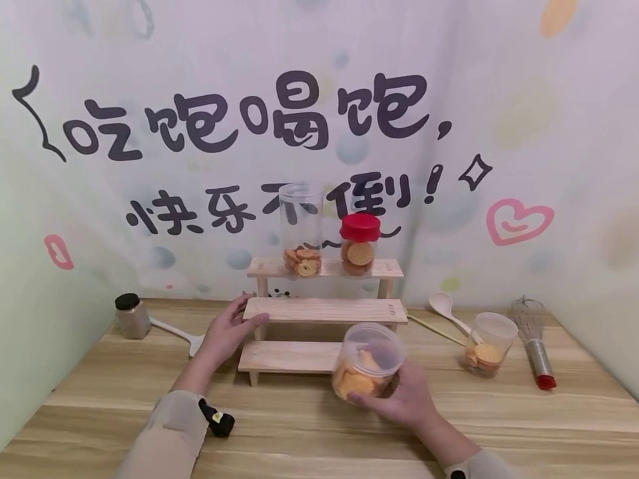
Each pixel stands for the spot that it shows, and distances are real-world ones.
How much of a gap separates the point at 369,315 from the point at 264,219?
294mm

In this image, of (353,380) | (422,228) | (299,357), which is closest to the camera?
(353,380)

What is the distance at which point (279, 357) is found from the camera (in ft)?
1.797

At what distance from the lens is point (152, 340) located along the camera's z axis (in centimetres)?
65.1

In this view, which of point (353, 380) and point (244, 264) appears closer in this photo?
point (353, 380)

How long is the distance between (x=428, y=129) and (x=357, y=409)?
20.38 inches

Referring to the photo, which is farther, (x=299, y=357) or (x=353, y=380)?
(x=299, y=357)

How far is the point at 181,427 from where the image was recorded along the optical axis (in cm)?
41.2

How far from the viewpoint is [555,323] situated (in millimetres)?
748

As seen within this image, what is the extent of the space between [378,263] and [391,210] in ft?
0.395

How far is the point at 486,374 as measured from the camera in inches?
23.69

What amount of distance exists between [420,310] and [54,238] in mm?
769

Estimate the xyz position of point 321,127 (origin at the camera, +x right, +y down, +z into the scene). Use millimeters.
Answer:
(3, -208, 535)

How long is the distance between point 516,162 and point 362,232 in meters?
0.341

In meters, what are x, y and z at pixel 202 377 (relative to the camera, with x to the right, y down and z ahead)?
(-0.182, 0.236, 0.483)

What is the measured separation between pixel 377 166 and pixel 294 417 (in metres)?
0.484

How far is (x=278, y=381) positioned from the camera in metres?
0.569

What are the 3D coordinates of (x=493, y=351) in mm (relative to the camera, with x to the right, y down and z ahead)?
(315, 224, 593)

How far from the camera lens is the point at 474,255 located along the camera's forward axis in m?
0.728

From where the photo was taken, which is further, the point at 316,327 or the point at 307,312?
the point at 316,327

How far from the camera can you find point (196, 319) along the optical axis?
69.0cm

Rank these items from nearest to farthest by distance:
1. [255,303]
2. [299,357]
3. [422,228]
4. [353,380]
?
[353,380] → [299,357] → [255,303] → [422,228]

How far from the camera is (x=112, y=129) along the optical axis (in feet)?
1.737
